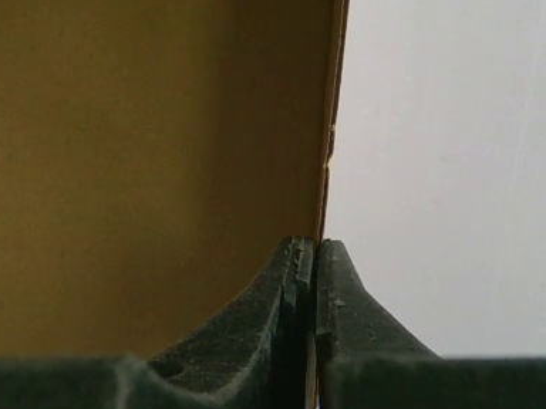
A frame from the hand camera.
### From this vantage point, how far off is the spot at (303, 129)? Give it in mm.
~172 mm

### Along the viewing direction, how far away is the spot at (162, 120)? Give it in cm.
~17.5 cm

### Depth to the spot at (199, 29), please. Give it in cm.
~17.0 cm

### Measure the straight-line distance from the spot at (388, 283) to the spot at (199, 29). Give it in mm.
~522 mm

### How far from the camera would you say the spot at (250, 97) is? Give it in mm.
~172 mm

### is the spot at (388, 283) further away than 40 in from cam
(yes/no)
No

